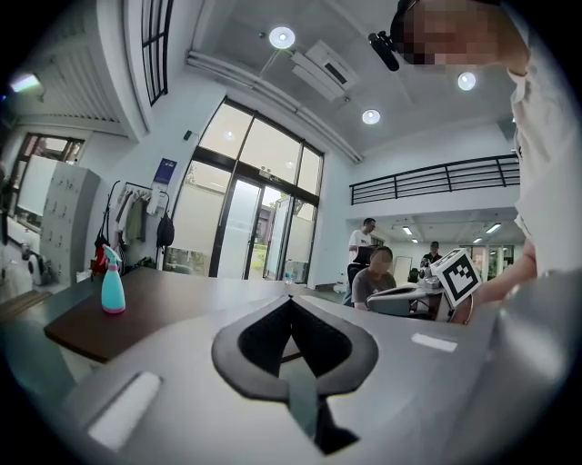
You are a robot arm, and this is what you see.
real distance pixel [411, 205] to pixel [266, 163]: 391 cm.
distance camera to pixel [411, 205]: 297 cm.
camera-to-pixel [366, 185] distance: 430 cm.
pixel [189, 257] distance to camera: 223 cm.
